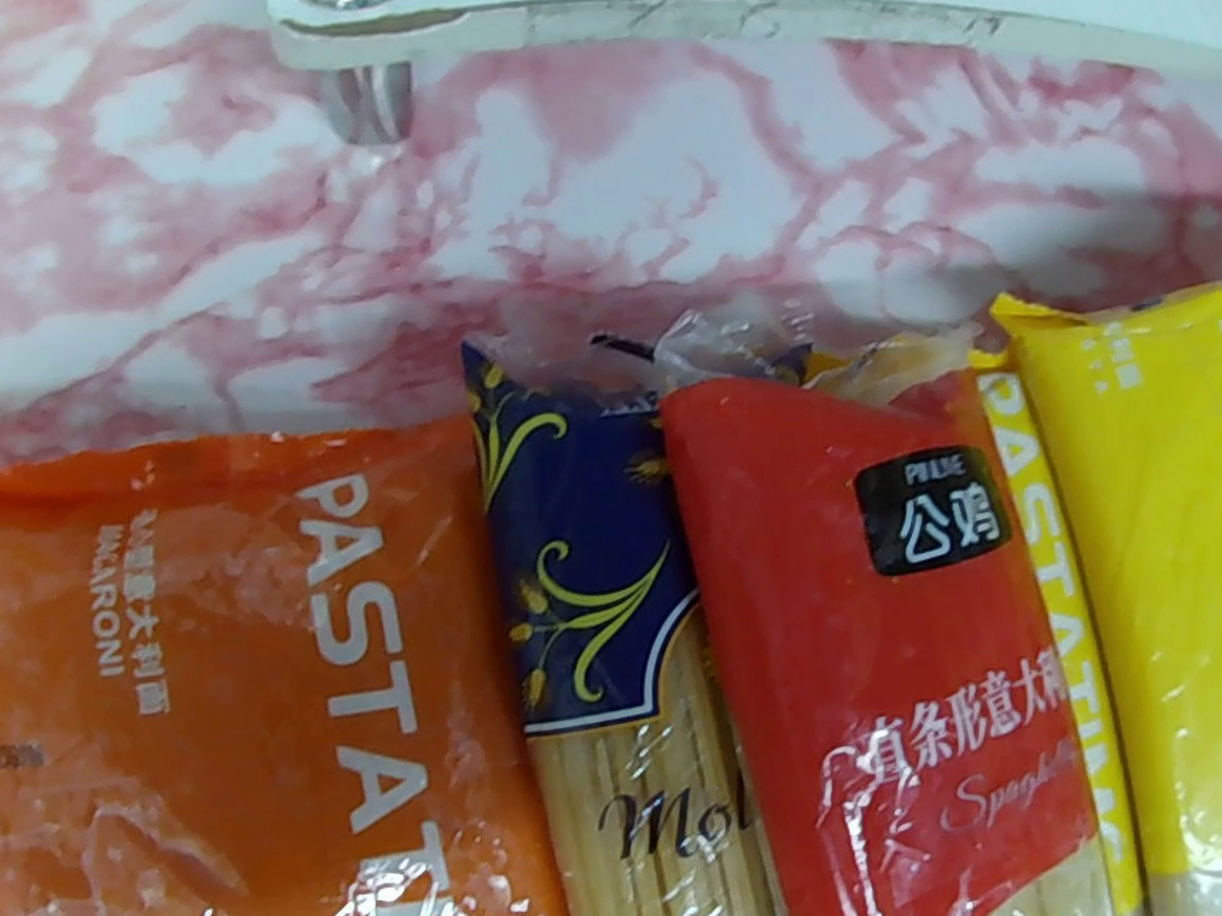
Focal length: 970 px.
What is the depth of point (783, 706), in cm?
16.1
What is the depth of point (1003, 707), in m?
0.170
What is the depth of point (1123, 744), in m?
0.218
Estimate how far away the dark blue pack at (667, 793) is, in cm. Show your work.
Actual size ≈ 3.6 cm
Edges: (549, 821), (742, 776)
Size in the image = √((742 - 549)² + (821 - 776)²) = 198 px
Depth = focal length × actual size / size in the image = 970 × 3.6 / 198 = 17.6 cm
